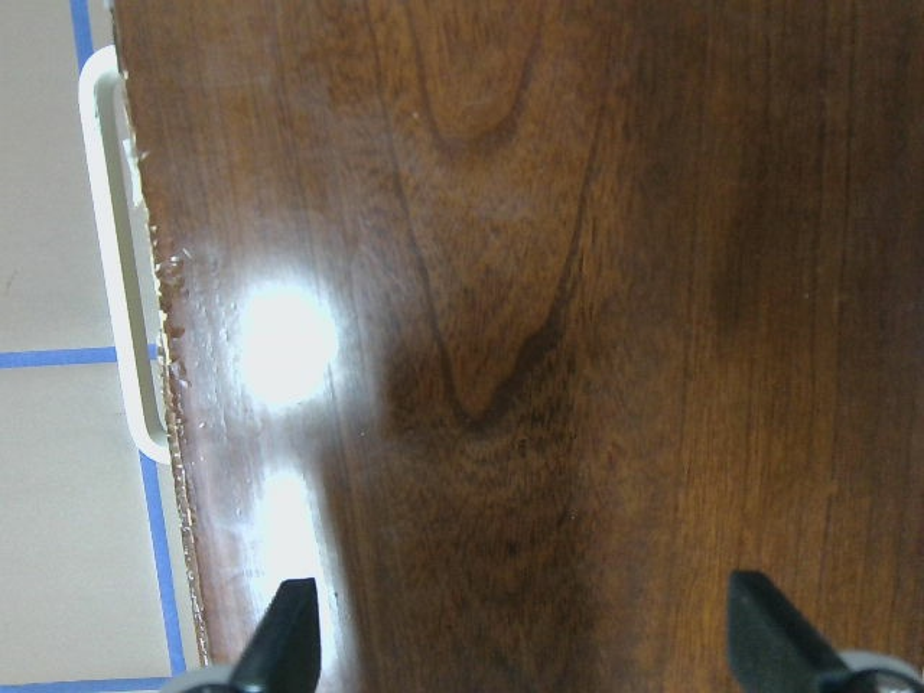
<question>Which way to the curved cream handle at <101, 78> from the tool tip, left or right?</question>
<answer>left</answer>
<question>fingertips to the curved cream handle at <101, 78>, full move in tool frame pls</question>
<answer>left 6.0 inches, up 5.9 inches and forward 4.4 inches</answer>
